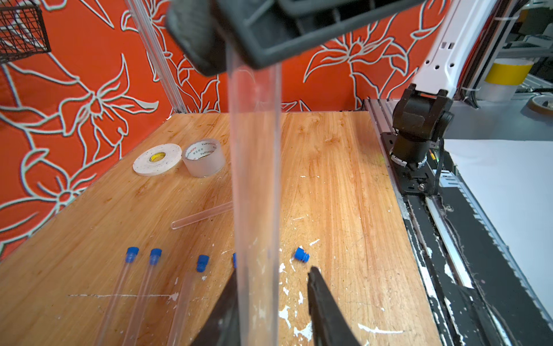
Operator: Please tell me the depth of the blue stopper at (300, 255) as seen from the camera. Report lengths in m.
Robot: 0.296 m
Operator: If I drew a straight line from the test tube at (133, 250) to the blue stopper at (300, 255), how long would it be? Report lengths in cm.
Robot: 28.7 cm
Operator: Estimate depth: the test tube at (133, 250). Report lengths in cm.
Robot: 33.4 cm
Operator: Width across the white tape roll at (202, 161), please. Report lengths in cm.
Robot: 8.8 cm
